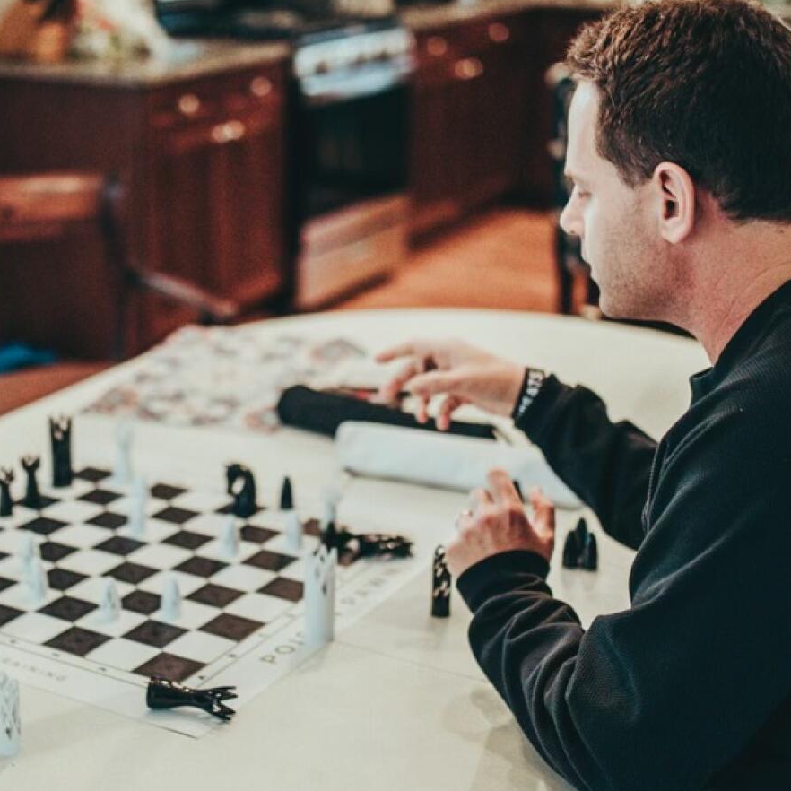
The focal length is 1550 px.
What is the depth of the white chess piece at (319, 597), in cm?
159.5
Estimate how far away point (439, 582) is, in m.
1.67
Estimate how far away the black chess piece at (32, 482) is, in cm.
197.0
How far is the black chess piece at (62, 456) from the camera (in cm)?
205.1
